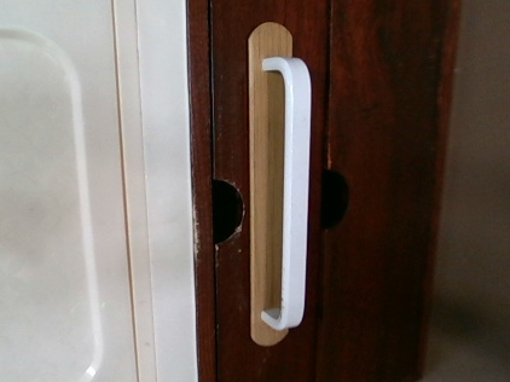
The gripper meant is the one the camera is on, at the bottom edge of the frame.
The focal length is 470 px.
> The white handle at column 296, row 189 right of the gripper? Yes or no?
Yes.
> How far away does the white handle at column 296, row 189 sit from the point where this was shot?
270 mm.
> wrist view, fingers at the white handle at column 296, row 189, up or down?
Up.
